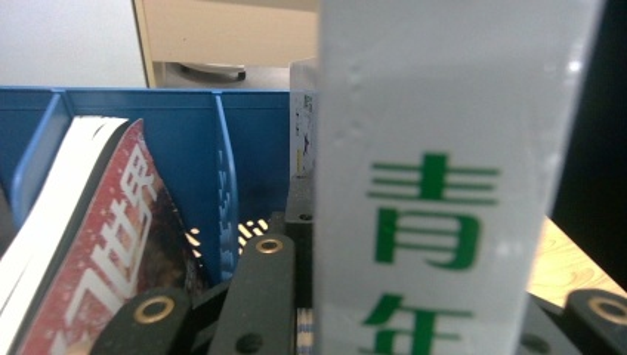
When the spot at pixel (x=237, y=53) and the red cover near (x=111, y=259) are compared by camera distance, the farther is the spot at pixel (x=237, y=53).
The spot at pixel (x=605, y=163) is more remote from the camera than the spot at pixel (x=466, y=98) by 1119 mm.
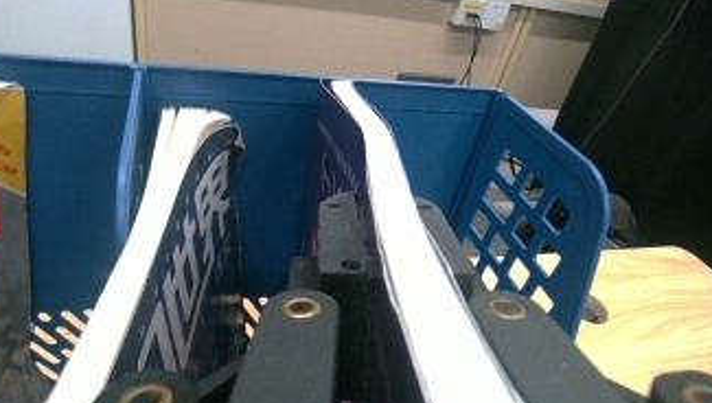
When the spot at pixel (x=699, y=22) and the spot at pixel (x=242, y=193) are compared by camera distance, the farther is the spot at pixel (x=699, y=22).
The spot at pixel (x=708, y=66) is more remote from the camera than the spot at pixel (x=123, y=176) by 1293 mm.
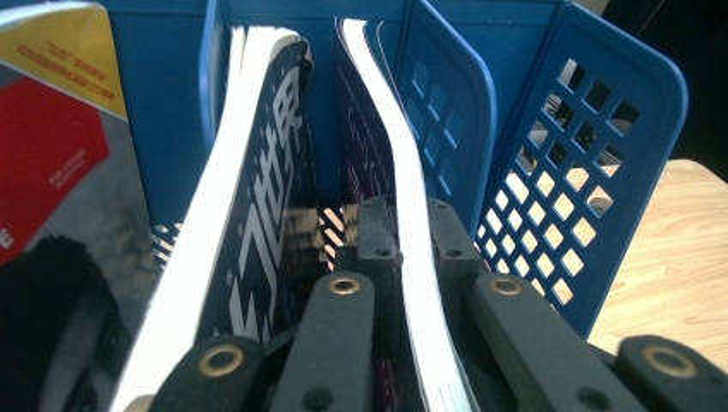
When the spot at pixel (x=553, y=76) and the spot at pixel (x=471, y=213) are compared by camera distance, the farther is the spot at pixel (x=553, y=76).
